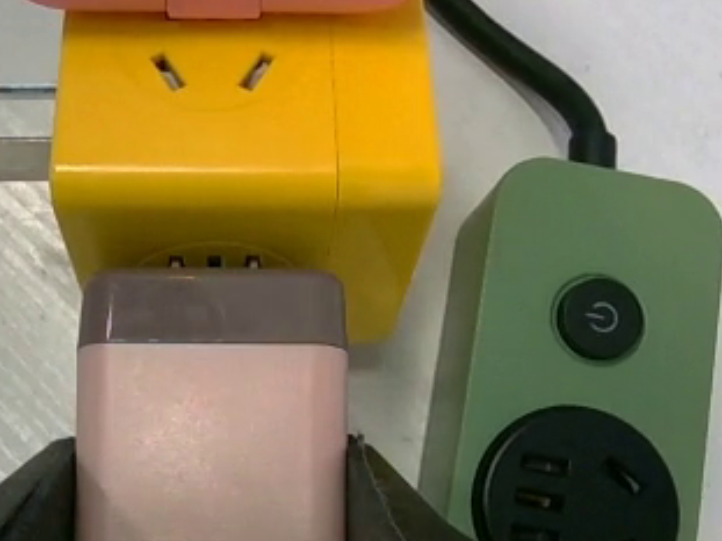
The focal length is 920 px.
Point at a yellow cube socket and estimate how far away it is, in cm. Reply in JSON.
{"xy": [268, 142], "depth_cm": 13.5}
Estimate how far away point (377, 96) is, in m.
0.138
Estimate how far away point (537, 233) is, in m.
0.173
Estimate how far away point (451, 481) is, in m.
0.166
